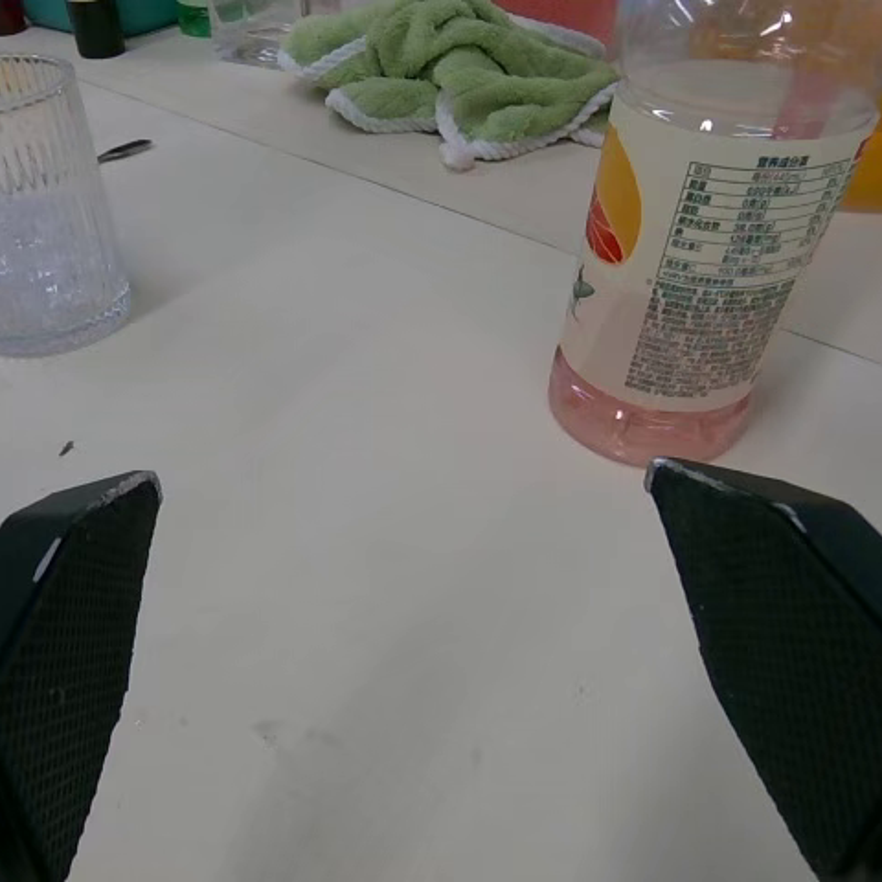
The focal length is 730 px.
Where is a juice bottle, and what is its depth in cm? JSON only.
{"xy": [746, 101], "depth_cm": 15.3}
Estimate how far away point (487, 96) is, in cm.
40.0
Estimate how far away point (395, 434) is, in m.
0.243
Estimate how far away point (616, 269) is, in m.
0.193
